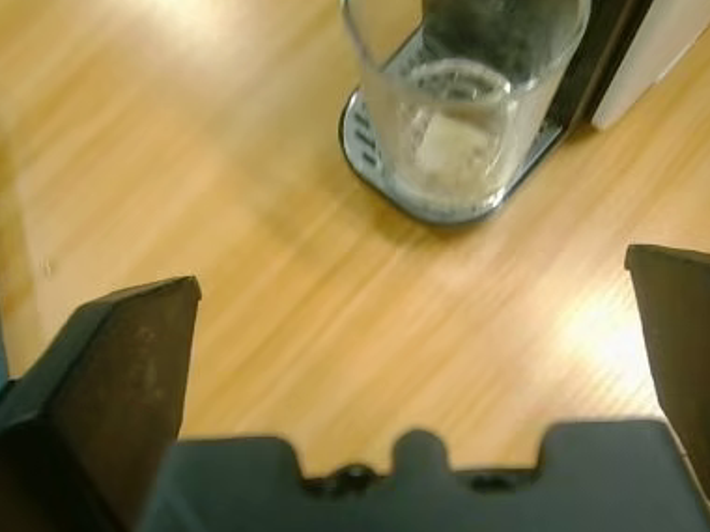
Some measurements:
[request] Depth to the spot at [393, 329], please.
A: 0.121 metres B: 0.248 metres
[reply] B: 0.248 metres
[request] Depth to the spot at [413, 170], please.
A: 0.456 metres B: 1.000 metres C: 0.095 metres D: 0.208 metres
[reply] D: 0.208 metres
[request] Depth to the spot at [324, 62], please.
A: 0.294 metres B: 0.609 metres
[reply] A: 0.294 metres
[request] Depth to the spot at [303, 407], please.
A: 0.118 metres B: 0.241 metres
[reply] B: 0.241 metres
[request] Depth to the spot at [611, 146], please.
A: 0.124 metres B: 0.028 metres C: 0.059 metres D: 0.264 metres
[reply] D: 0.264 metres
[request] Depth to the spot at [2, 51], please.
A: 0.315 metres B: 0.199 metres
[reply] A: 0.315 metres
